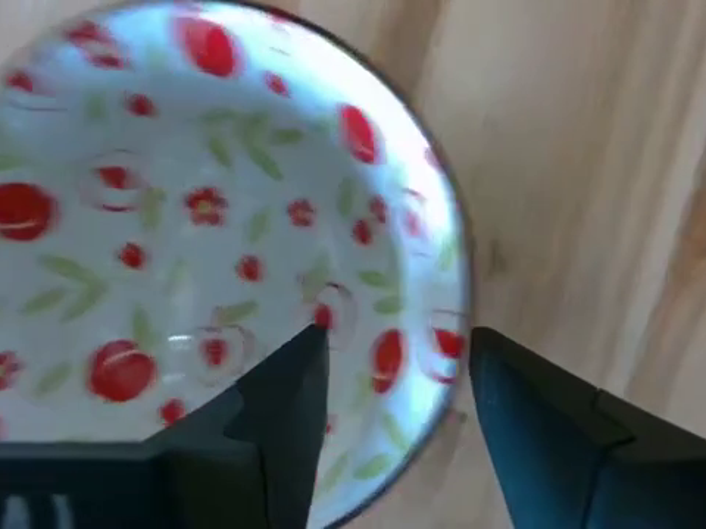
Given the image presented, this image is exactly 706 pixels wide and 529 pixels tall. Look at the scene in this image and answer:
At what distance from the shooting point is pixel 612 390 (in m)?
0.148

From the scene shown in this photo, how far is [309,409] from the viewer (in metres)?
0.081

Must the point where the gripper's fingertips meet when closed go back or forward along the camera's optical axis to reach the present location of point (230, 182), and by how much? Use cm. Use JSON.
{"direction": "forward", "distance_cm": 2.4}

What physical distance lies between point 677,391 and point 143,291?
0.542 ft

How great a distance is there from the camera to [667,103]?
143 mm

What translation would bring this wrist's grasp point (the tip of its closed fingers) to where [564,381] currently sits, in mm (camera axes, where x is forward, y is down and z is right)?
(-32, -1, 22)

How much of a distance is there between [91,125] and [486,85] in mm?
114

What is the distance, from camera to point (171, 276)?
138 millimetres

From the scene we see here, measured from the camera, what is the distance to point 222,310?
0.450 ft

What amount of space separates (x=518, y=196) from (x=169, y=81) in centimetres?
10.5

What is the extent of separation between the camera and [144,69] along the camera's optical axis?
11.7cm

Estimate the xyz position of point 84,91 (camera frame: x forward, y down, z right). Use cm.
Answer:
(11.9, -4.3, -6.6)

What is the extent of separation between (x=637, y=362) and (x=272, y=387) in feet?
0.416

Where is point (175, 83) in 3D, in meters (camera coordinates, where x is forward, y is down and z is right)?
(0.119, -0.045, -0.044)

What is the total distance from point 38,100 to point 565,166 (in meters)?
0.147

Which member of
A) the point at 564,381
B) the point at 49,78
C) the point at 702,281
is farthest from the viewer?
the point at 702,281

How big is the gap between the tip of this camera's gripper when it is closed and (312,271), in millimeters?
39

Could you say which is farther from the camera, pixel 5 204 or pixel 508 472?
pixel 5 204

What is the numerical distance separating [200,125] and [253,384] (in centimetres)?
8.0

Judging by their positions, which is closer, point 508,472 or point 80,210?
point 508,472

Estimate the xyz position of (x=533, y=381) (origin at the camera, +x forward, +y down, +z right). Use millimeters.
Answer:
(77, 19, 30)

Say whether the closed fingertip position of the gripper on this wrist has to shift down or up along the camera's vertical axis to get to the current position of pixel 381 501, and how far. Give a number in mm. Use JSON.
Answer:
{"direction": "down", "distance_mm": 59}

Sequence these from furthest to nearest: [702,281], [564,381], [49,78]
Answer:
[702,281] → [49,78] → [564,381]

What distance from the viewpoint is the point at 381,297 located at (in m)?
0.126

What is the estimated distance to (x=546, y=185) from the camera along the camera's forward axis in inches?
5.83

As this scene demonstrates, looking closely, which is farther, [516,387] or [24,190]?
[24,190]

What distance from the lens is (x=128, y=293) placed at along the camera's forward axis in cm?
13.6
